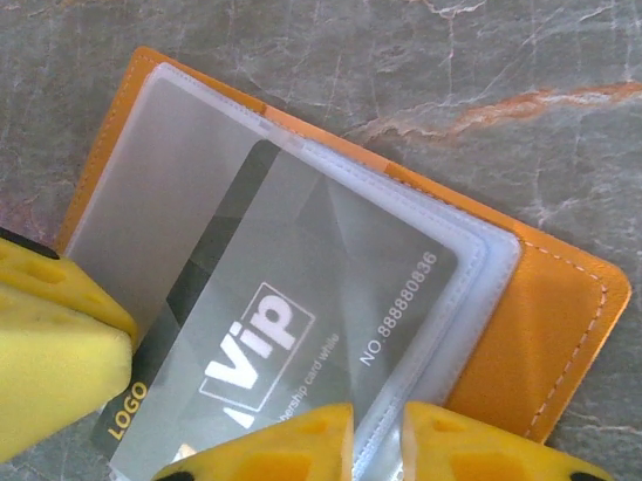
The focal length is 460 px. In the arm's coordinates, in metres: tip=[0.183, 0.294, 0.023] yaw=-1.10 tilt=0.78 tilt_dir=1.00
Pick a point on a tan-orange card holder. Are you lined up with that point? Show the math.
Tan-orange card holder: pixel (541, 327)
Going straight down, the gripper lands at: (383, 423)
Gap right in the picture ≈ 0.032 m
Gap up in the picture ≈ 0.019 m
Picture right, in the arm's axes = (cos(yaw), sin(yaw)) = (cos(-1.10), sin(-1.10)) = (0.454, -0.891)
Picture up, in the arm's axes = (-sin(yaw), cos(yaw)) = (0.891, 0.454)
Move = gap right × picture right + gap up × picture up = 0.032 × (0.454, -0.891) + 0.019 × (0.891, 0.454) = (0.031, -0.020) m
Goal = tip + move = (0.183, 0.294) + (0.031, -0.020) = (0.214, 0.274) m
Distance to move = √(0.031² + (-0.020)²) = 0.037 m
Lined up (within 0.02 m)? 0.037 ≥ 0.02, so no
